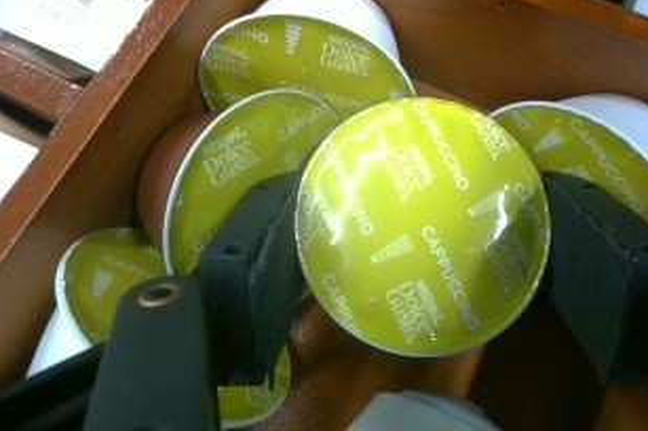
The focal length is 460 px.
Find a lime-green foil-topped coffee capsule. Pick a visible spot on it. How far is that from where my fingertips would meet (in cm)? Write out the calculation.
Where the fingertips would meet: at (417, 208), depth ≈ 11.4 cm
Lime-green foil-topped coffee capsule: at (423, 208), depth ≈ 8.3 cm
Forward = object depth - fingertip depth = 8.3 - 11.4 = -3.1 cm
Right of the fingertips ≈ -0.1 cm
Down from the fingertips ≈ -0.2 cm
Distance = sqrt(forward^2 + right^2 + down^2) = sqrt((-3.1)^2 + (-0.1)^2 + (-0.2)^2) = 3.1 cm
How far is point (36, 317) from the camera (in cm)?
9.0
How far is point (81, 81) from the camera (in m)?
0.108
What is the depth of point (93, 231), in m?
0.096
